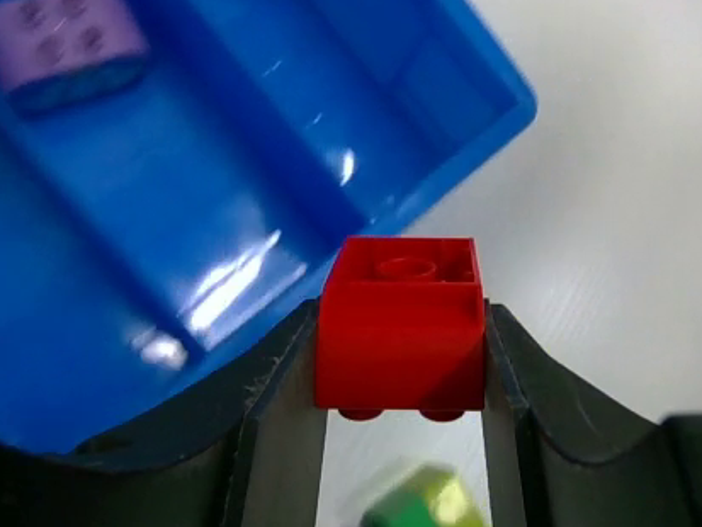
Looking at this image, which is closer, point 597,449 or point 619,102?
point 597,449

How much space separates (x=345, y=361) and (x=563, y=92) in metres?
0.32

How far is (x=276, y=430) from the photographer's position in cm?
9.7

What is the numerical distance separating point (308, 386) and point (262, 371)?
0.02 meters

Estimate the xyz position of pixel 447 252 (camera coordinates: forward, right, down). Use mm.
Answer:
(154, 23, -3)

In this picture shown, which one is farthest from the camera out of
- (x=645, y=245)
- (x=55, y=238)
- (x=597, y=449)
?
(x=645, y=245)

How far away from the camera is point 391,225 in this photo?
253mm

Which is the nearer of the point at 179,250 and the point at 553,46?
the point at 179,250

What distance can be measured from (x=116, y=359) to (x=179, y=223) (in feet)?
0.21

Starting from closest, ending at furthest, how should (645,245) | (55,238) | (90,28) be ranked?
1. (90,28)
2. (55,238)
3. (645,245)

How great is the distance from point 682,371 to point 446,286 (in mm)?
315

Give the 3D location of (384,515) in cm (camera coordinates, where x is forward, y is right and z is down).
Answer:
(29.6, 1.5, 11.1)

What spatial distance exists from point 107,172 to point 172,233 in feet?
0.12

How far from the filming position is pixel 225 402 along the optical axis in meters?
0.09

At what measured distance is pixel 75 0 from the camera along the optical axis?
27.4cm

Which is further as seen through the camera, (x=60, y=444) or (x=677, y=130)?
(x=677, y=130)

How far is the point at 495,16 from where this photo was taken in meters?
0.39

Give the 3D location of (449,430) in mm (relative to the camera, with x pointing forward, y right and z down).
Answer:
(335, 50, 84)

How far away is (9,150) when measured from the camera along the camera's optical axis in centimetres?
29.6

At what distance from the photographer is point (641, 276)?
0.39 metres

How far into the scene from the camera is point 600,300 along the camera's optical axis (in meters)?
0.38

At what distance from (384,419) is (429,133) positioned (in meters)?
0.15

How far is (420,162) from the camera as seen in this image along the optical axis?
0.35 meters
